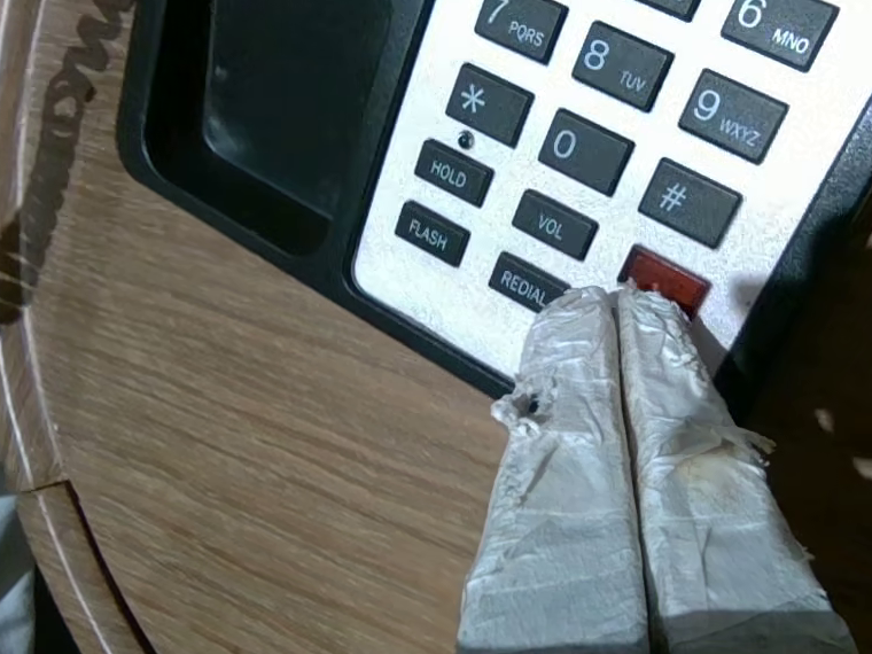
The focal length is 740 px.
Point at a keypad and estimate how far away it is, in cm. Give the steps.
Pixel: (619, 62)
Edge pixels: (582, 48), (661, 84)
Size in pixels = sqrt((661 - 582)^2 + (84 - 48)^2) = 87 px
True size ≈ 1.5 cm
Distance = focal length * true size / size in pixels = 740 * 1.5 / 87 = 12.8 cm
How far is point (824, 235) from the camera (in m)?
0.116
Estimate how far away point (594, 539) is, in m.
0.078
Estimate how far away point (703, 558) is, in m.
0.077
